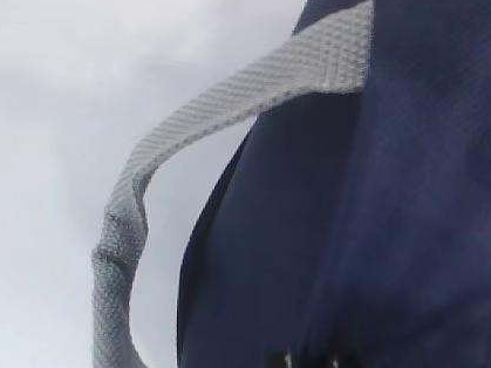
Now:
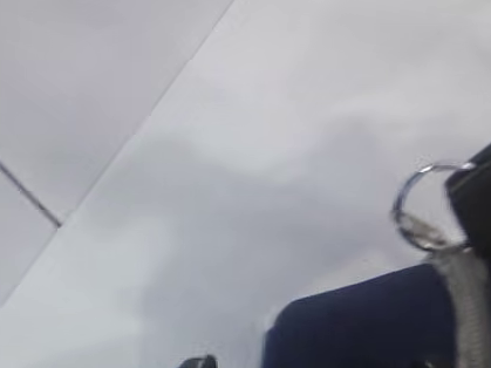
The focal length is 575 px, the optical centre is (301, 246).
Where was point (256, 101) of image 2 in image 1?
out of view
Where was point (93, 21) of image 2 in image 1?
out of view
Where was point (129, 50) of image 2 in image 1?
out of view
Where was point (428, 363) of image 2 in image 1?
on the gripper
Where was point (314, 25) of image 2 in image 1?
out of view
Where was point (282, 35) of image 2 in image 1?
out of view
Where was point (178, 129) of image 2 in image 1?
out of view
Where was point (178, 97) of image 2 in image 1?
out of view
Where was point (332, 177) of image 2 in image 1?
out of view
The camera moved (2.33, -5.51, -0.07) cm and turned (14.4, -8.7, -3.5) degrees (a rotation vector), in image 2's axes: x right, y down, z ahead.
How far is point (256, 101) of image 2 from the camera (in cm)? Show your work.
Match in image 1: out of view, so can't triangulate
Estimated depth: about 44.4 cm
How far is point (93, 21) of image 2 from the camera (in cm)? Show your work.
Match in image 1: out of view, so can't triangulate
Estimated depth: about 38.2 cm
